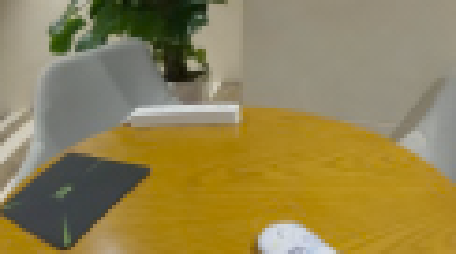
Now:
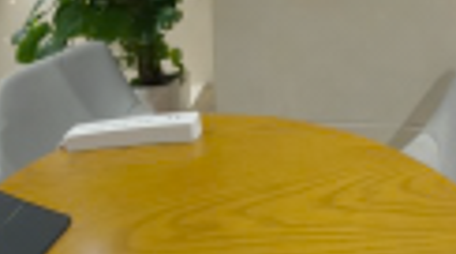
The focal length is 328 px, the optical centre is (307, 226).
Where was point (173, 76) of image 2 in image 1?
[198, 73]
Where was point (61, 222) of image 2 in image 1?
[140, 172]
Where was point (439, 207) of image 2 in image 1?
[405, 173]
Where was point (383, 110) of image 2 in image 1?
[383, 111]
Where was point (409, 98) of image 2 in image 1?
[406, 102]
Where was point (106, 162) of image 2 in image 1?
[169, 135]
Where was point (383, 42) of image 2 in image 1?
[384, 54]
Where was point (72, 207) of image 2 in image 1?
[148, 162]
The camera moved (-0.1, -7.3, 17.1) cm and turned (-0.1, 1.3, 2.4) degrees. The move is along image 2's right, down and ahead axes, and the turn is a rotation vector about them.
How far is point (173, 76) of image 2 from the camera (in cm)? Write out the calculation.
In image 1: (198, 73)
Lens distortion: too large to triangulate
Estimated depth ≈ 158.6 cm
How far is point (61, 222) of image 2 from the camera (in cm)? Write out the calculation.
In image 1: (140, 172)
Lens distortion: too large to triangulate
Estimated depth ≈ 28.6 cm
